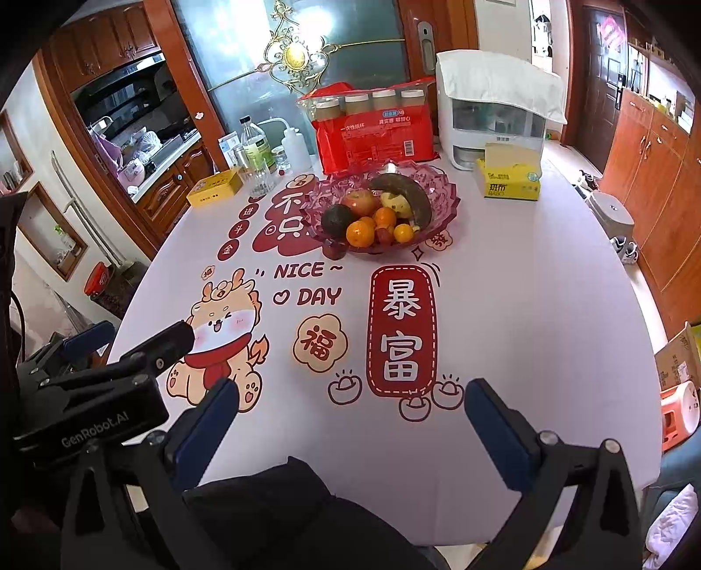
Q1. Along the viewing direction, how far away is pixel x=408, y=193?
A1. Depth: 407 mm.

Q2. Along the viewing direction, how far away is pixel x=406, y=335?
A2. Depth: 358 mm.

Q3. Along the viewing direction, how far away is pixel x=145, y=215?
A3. Depth: 1099 mm.

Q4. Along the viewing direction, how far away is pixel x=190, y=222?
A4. Depth: 668 mm.

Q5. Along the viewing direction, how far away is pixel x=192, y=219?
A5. Depth: 680 mm.

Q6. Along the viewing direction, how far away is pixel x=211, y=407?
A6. Depth: 90 mm.

